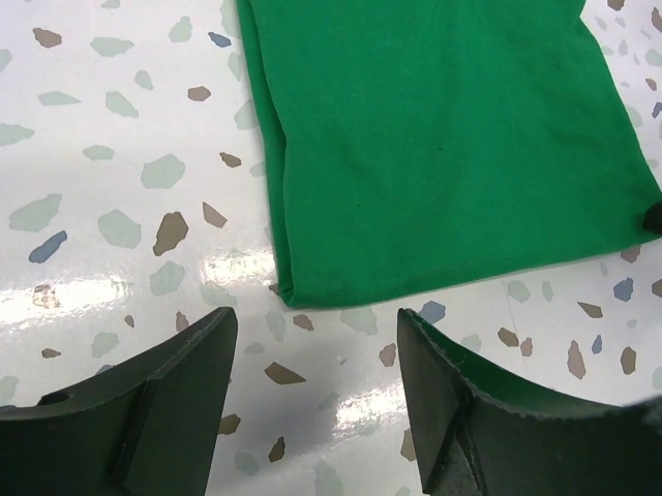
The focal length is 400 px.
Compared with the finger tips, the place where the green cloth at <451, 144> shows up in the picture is higher.
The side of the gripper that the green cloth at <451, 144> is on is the right.
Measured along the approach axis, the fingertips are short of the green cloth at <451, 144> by 0.106 metres.
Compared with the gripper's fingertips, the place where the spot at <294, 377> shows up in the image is lower.
